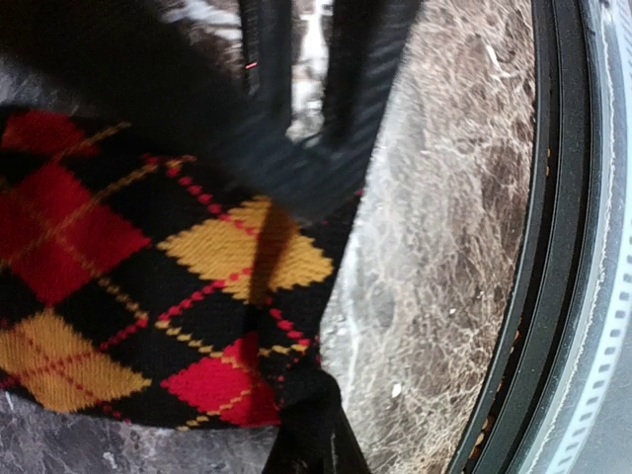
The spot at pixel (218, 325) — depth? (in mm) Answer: Maybe 89 mm.
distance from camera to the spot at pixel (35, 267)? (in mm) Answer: 76 mm from the camera.
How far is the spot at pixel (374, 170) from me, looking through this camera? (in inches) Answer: Approximately 3.9 in.
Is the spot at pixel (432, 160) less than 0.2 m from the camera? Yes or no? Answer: Yes
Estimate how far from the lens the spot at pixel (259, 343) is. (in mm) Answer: Approximately 91 mm.
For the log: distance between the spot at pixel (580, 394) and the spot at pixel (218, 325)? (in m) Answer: It comes to 0.194 m.
